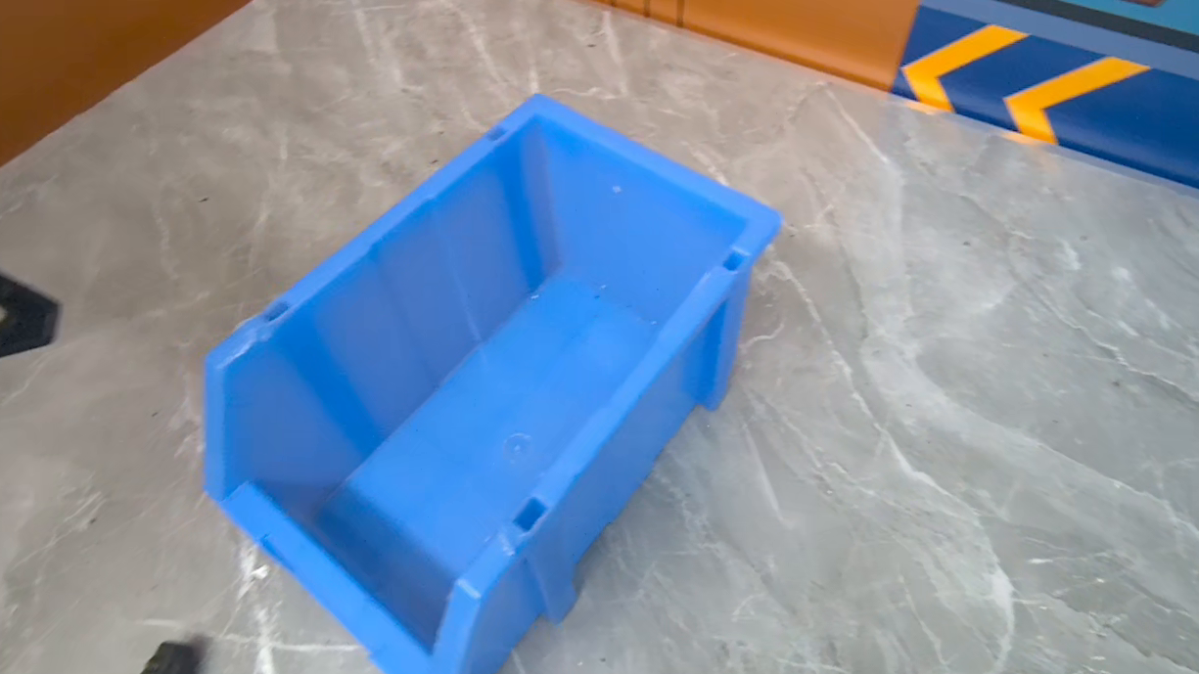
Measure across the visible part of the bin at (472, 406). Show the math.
Actual size ≈ 24.1 cm
Edge pixels: (303, 586), (661, 156)
Apparent size = √((661 − 303)² + (586 − 156)²) = 560 px
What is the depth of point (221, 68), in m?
0.567
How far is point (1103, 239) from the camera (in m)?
0.447
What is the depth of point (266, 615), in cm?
31.8
